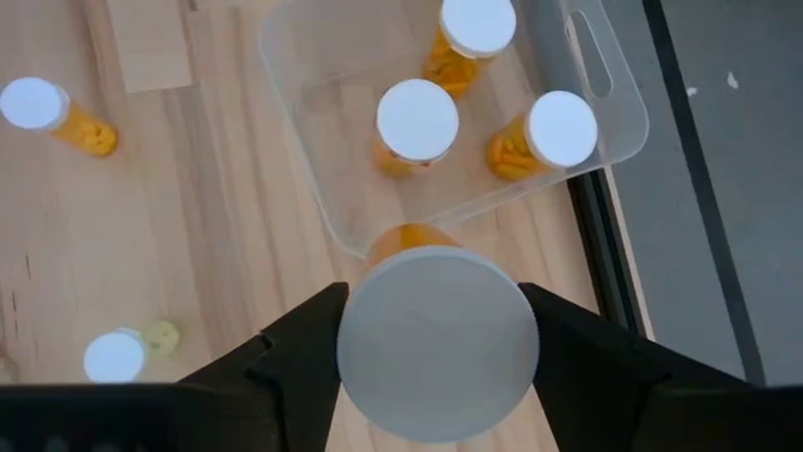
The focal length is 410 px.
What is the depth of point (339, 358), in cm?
8.4
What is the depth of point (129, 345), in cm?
19.5
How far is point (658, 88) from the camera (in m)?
1.36
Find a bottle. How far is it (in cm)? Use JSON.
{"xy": [545, 143], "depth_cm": 23.3}
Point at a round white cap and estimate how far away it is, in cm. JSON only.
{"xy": [439, 333], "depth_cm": 8.5}
